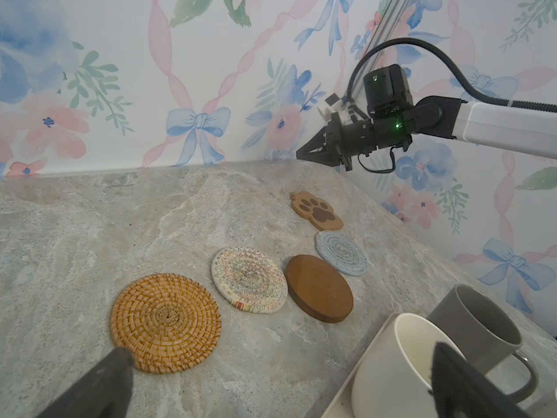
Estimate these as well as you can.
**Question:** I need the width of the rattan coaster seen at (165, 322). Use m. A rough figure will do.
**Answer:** 0.10

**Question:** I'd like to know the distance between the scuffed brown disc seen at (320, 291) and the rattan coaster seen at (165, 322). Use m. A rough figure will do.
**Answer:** 0.21

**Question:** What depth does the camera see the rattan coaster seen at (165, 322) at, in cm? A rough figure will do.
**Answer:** 29

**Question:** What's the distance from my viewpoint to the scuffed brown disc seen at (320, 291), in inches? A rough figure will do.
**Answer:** 16

